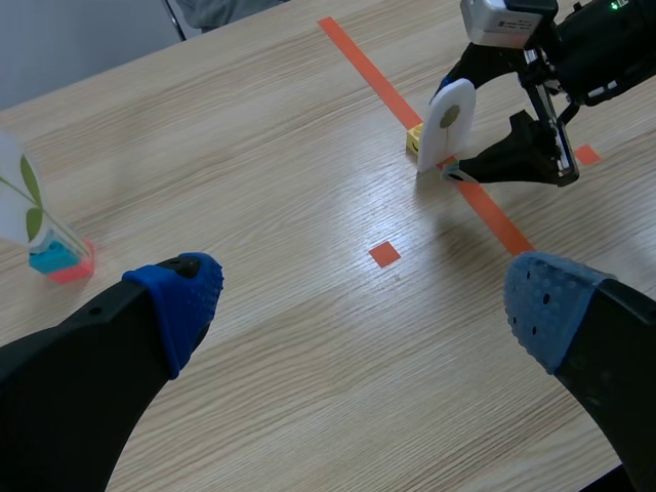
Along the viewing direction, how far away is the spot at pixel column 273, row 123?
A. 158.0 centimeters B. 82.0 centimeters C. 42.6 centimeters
C. 42.6 centimeters
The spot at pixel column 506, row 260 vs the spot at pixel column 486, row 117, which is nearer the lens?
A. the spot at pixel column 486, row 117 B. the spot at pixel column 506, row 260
B. the spot at pixel column 506, row 260
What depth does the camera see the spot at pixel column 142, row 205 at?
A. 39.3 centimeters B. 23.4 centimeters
A. 39.3 centimeters
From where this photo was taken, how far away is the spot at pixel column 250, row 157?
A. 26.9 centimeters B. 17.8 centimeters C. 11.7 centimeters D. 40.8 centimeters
D. 40.8 centimeters
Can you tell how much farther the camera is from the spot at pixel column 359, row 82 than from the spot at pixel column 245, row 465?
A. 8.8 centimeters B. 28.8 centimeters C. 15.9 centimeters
C. 15.9 centimeters
